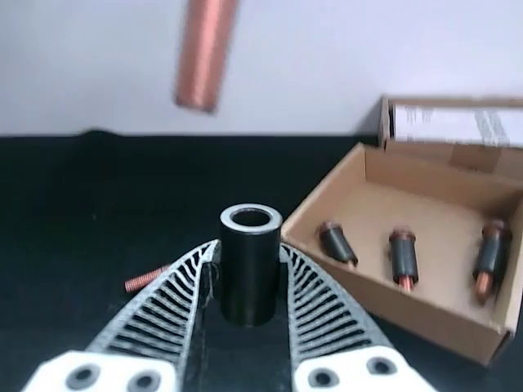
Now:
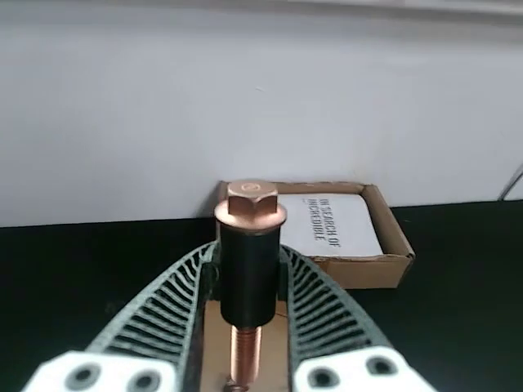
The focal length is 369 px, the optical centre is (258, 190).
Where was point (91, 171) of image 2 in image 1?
[268, 82]
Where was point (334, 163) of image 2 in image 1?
[505, 75]
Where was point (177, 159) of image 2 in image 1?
[342, 70]
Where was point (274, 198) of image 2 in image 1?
moved
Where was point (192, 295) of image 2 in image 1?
on the gripper
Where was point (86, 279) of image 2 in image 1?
[259, 169]
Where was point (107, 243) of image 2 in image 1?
[274, 149]
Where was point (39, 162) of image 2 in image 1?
[230, 72]
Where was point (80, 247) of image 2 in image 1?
[253, 150]
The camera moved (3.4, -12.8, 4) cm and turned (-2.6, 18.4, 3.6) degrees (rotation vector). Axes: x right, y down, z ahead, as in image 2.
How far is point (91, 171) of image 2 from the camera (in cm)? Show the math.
Same point in image 1: (268, 82)
Lens distortion: small
With the camera's turn undone = (268, 82) rotated by (2.6, -18.4, -3.6) degrees = (138, 61)
Disparity in y = 61 - 171 = -110 px
Pixels from centre = 61 - 190 = -129 px
Depth = (focal length * move down - pixels from centre * move ahead) / disparity = (369 * (-12.8) - (-129) * 4) / (-110) = (-4723.2 - (-516)) / (-110) = -4207.2 / (-110) = 38.2 cm
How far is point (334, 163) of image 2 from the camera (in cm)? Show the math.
Same point in image 1: (505, 75)
Lens distortion: small
With the camera's turn undone = (505, 75) rotated by (2.6, -18.4, -3.6) degrees = (355, 63)
Disparity in y = 63 - 163 = -100 px
Pixels from centre = 63 - 190 = -127 px
Depth = (focal length * move down - pixels from centre * move ahead) / disparity = (369 * (-12.8) - (-127) * 4) / (-100) = (-4723.2 - (-508)) / (-100) = -4215.2 / (-100) = 42.2 cm
